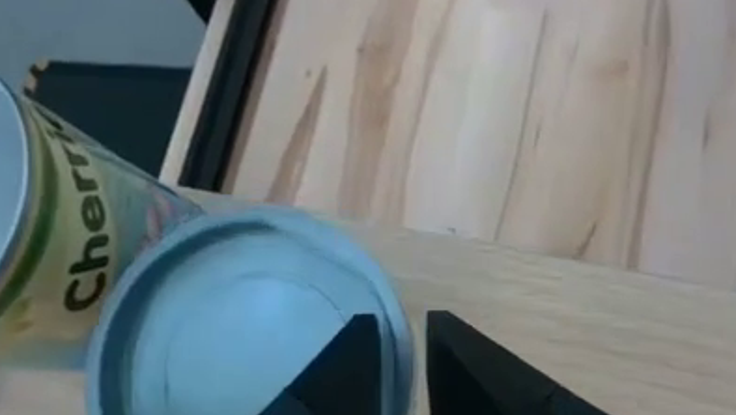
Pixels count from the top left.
Could you estimate how far the point at (587, 283) is from the camera, in meters? Just the number.

0.174

Could you estimate how far the point at (320, 195) is from the camera, in meters? Just the number.

0.354

Could you estimate how far the point at (721, 202) is from the camera, in meters? Just the number.

0.317

Could you estimate how far the point at (714, 10) is from the camera, in meters? Just the number.

0.341

Could you estimate how far the point at (387, 352) is from the camera, in meters? Just the number.

0.103

Could you estimate how far the point at (525, 148) is from the camera, in meters? Just the number.

0.342

Find the depth of the point at (241, 174). [meters] Just the number.

0.365

